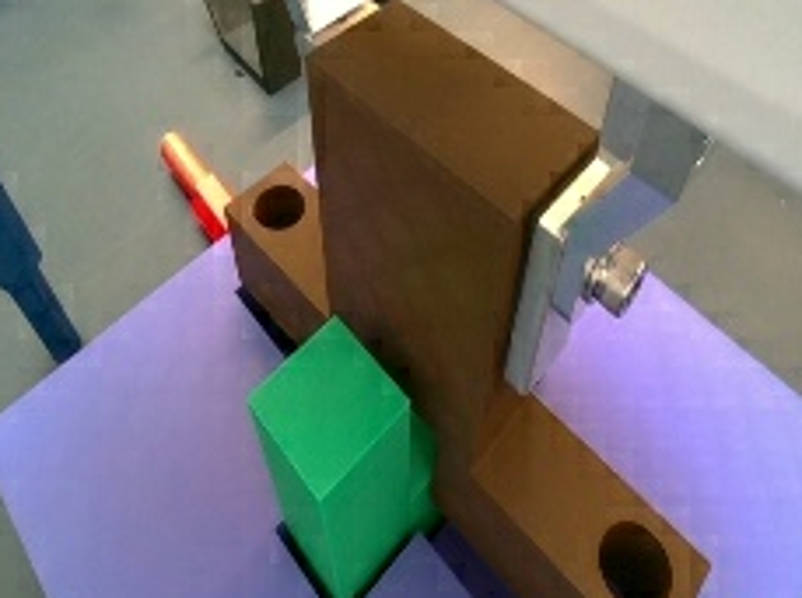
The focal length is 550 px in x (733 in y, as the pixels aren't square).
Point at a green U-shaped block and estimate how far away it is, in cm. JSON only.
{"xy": [337, 435], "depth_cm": 13.3}
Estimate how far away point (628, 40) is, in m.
0.066
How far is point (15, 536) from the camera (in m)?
0.237
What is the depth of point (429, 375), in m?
0.154
